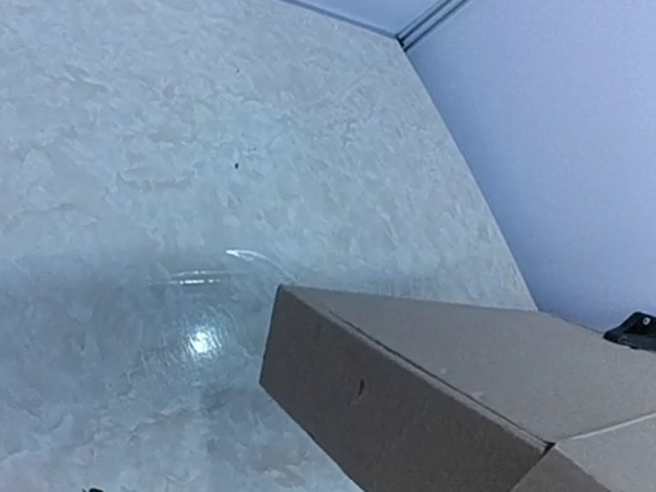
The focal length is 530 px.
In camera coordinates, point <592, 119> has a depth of 80.9 cm.
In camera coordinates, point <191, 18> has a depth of 57.9 cm.
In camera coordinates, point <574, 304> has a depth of 85.6 cm.
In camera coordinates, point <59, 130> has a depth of 39.3 cm.
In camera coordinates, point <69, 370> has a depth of 31.7 cm.
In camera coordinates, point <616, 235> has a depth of 79.7 cm.
